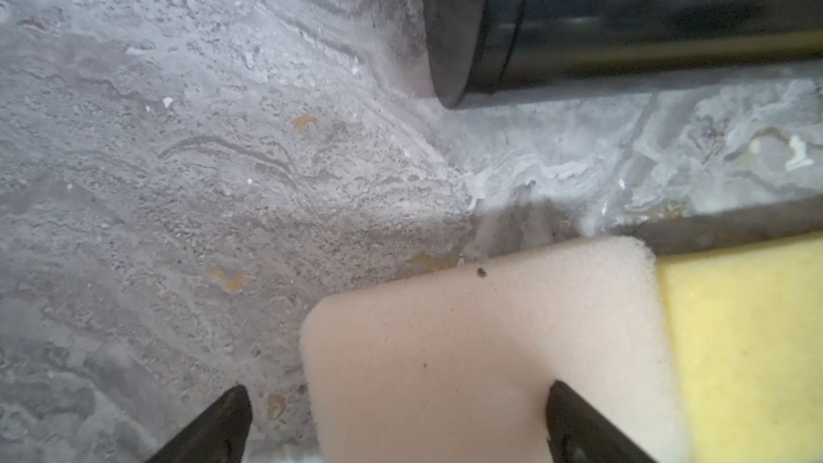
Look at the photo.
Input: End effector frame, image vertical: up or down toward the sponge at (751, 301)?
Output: up
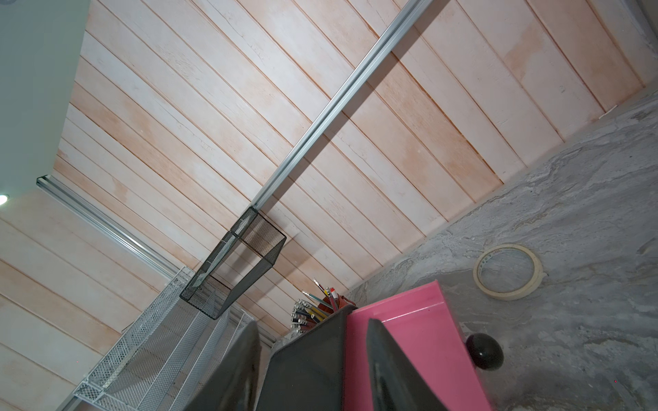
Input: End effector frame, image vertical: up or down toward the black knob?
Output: down
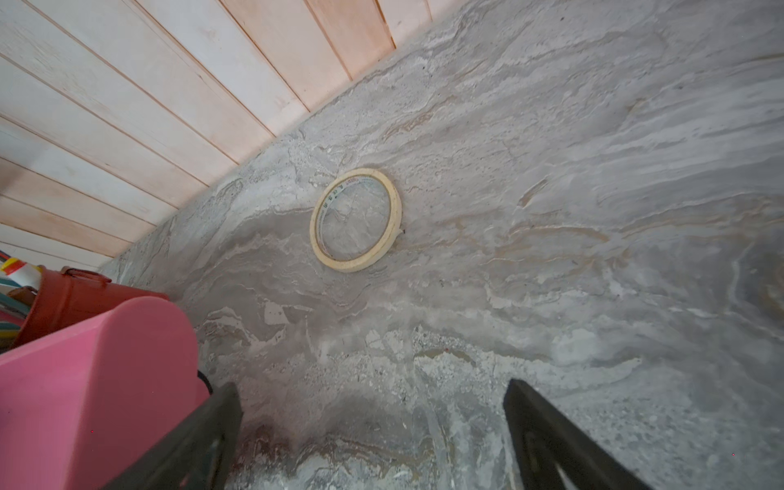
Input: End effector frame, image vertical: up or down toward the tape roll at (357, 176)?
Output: up
